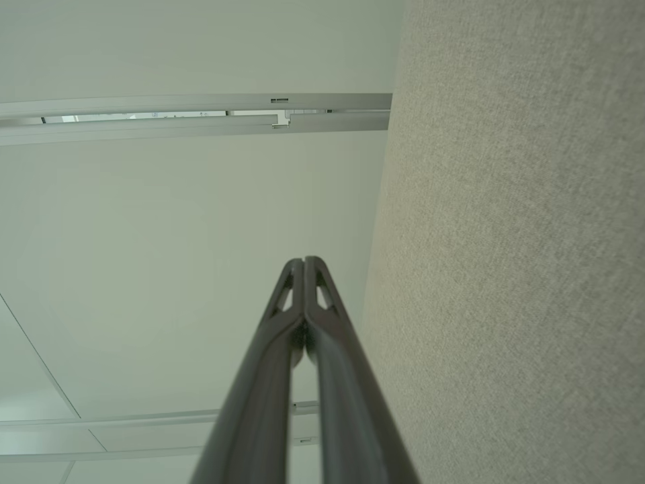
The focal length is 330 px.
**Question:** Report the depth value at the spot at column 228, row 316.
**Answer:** The spot at column 228, row 316 sits about 36.1 inches away.

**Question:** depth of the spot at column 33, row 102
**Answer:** Roughly 22.7 inches.

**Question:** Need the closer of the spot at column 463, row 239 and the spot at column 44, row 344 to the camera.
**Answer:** The spot at column 463, row 239 is closer to the camera.

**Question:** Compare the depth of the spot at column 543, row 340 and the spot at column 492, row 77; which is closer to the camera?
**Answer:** It looks like the spot at column 543, row 340 is nearer.

